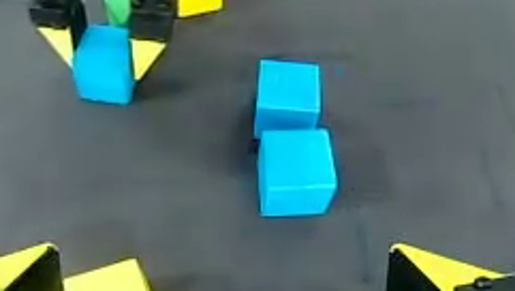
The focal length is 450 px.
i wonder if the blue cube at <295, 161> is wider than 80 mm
No
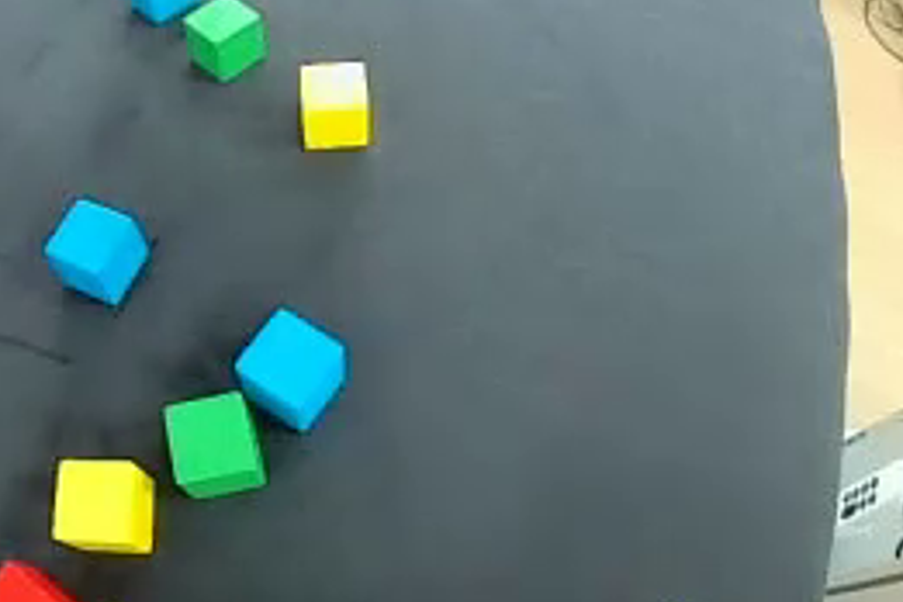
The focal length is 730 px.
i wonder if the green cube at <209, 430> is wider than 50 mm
No
